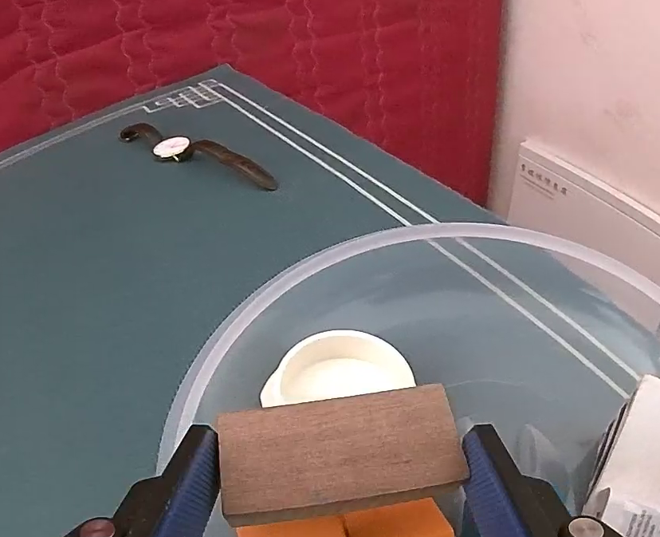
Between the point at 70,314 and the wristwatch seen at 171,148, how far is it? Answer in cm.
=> Approx. 16.9 cm.
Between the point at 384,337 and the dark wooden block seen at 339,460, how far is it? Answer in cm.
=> Approx. 11.4 cm.
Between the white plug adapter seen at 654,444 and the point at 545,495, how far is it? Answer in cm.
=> Approx. 9.7 cm.
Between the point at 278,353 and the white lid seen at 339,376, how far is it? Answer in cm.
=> Approx. 3.0 cm.
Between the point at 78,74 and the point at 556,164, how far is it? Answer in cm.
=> Approx. 71.4 cm.
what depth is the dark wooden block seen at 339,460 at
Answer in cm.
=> Approx. 10.6 cm.
